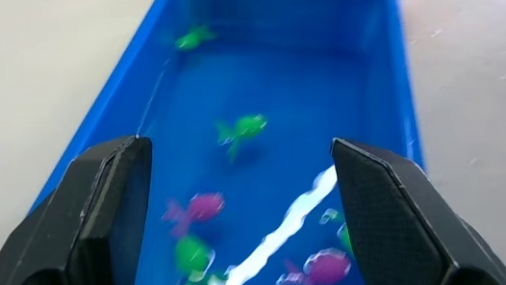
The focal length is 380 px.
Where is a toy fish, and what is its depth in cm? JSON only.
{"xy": [325, 268], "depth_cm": 20.6}
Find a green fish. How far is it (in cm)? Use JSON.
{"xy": [199, 34], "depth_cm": 35.5}
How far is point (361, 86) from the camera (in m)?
0.322
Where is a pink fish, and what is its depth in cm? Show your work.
Location: (206, 205)
Edge pixels: (172, 221), (215, 192)
Apparent span = sqrt((215 - 172)**2 + (221 - 192)**2) = 52 px
Actual span ~ 3.4 cm
Distance = focal length * actual span / apparent span = 380 * 3.4 / 52 = 24.8 cm
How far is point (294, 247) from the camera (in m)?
0.226
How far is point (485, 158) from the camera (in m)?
0.282
